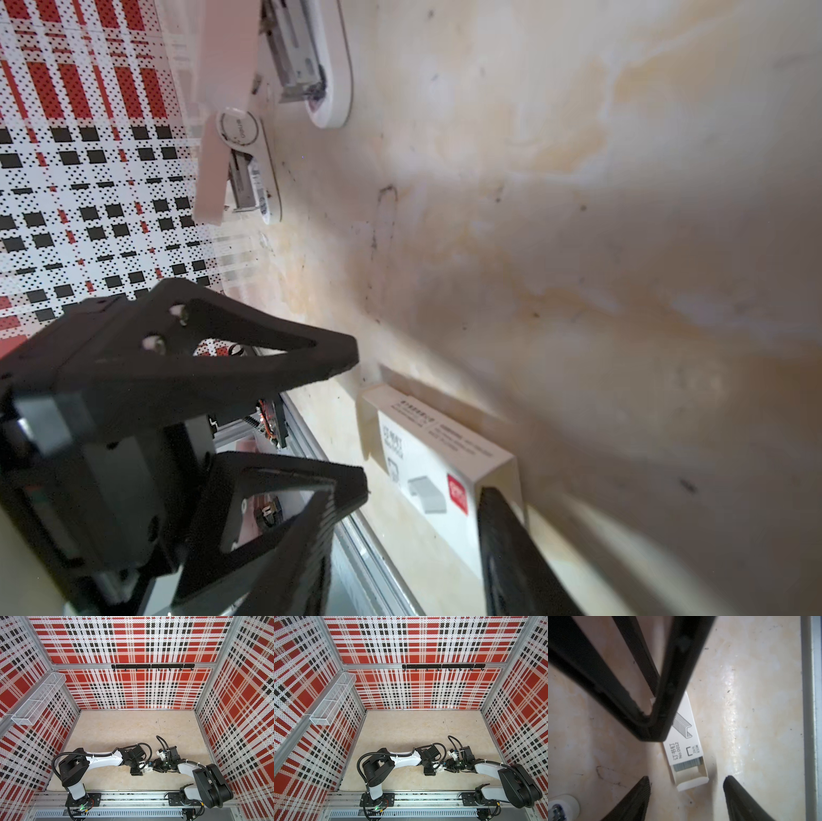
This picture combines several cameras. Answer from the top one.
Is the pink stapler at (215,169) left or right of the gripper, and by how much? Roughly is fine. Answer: Looks like 11 centimeters to the left.
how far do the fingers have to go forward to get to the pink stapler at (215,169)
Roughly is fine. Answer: Roughly 16 centimeters ahead of the tips.
